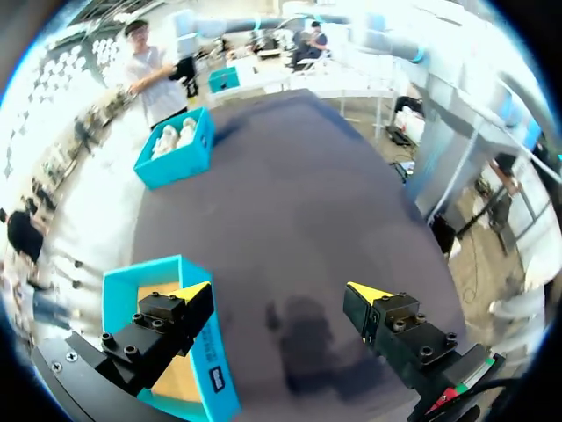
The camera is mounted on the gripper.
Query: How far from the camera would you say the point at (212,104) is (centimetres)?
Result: Maybe 144 centimetres.
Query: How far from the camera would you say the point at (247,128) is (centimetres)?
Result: Maybe 80 centimetres.
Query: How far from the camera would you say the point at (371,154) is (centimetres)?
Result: Maybe 62 centimetres.
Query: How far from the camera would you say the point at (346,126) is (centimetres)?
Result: Maybe 73 centimetres.
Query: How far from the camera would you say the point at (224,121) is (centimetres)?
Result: Maybe 87 centimetres.
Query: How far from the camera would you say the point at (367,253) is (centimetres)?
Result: Maybe 43 centimetres.
